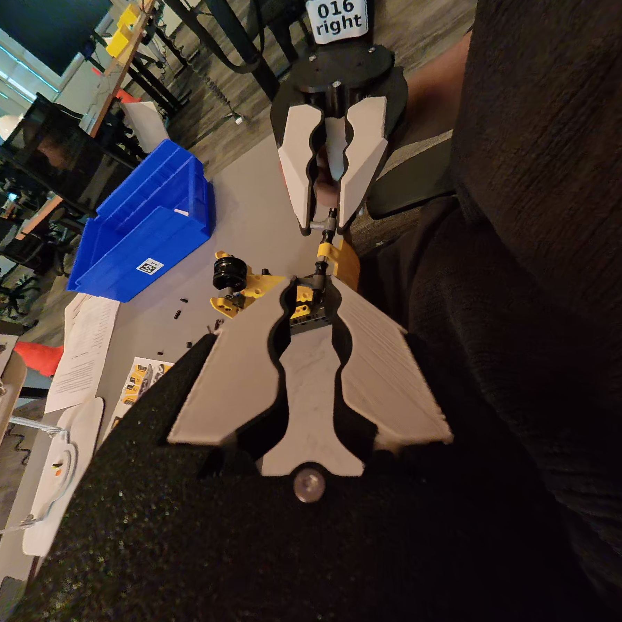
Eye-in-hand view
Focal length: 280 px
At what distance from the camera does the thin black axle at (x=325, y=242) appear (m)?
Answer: Around 0.154 metres.
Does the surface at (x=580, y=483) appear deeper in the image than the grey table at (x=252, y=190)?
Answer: No.
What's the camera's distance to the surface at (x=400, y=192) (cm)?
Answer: That's 42.6 centimetres.
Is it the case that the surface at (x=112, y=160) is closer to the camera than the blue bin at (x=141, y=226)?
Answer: No.
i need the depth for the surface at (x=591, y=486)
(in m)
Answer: 0.125 metres, roughly.
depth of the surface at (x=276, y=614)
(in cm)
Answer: I'd say 3.9 centimetres.
